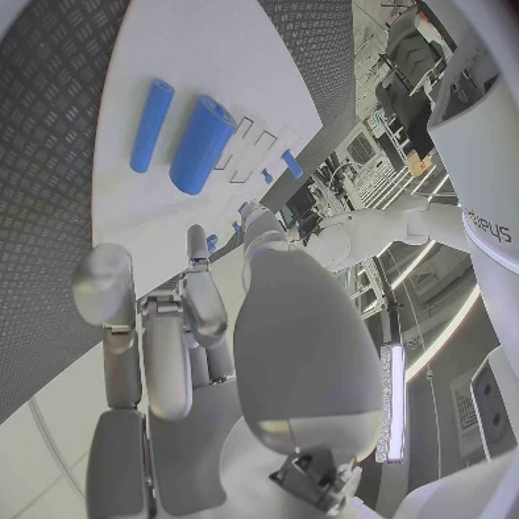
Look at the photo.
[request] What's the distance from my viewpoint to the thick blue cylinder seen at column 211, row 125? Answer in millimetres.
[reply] 102 millimetres.
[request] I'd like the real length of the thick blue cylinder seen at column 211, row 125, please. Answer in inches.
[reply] 2.4 inches.
